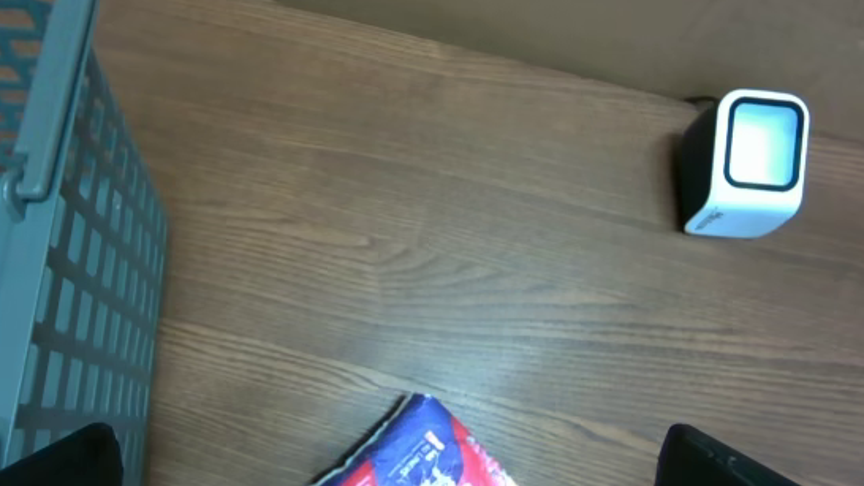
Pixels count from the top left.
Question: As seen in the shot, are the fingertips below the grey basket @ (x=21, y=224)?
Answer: Yes.

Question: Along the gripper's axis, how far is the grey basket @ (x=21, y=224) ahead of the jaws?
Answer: 12.5 centimetres.

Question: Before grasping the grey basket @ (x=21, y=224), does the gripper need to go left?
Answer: Yes.

